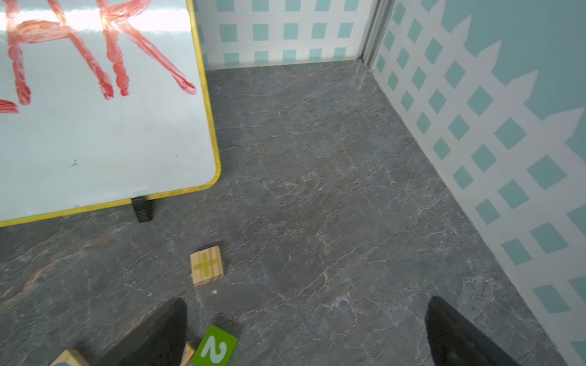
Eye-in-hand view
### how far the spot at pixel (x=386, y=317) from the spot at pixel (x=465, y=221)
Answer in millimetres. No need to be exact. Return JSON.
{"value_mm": 182}

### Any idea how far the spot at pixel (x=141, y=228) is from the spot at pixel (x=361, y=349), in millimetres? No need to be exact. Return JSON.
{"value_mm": 271}

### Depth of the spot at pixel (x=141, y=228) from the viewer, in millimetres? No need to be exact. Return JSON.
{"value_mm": 296}

